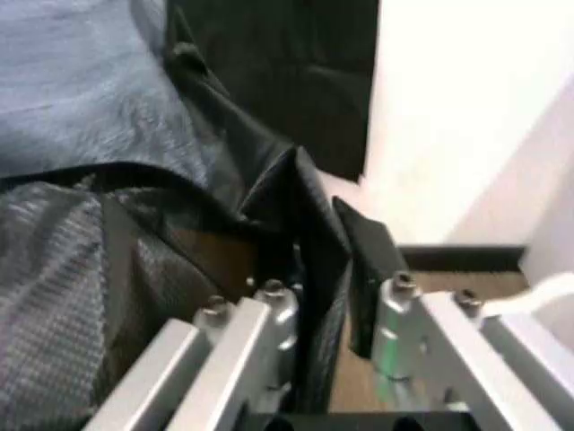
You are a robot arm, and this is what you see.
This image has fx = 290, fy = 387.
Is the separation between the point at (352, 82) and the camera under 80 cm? Yes
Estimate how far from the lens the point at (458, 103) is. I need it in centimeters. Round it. Around 41 cm.
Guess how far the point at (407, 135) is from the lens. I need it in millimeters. The point at (407, 135) sits about 444 mm away.
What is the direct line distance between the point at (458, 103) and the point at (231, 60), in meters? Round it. Somewhere around 0.32 m.
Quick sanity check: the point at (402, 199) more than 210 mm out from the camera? Yes
